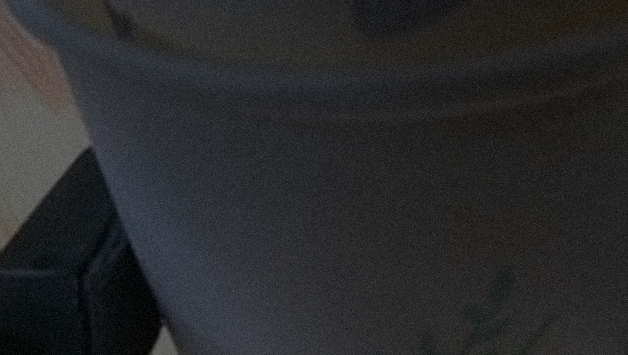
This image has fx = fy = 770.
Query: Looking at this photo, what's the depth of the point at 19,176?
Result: roughly 24.1 cm
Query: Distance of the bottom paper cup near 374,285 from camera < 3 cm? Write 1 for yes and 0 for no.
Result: 0
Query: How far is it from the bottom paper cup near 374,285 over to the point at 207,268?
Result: roughly 1.4 cm
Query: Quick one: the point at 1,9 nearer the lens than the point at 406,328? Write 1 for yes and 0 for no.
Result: 0
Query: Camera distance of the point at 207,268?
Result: roughly 6.3 cm
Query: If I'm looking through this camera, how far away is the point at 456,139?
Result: roughly 4.8 cm
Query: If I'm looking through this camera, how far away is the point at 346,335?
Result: roughly 6.2 cm
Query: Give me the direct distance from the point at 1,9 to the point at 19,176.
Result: roughly 10.1 cm
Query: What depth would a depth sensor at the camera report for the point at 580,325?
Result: roughly 6.6 cm
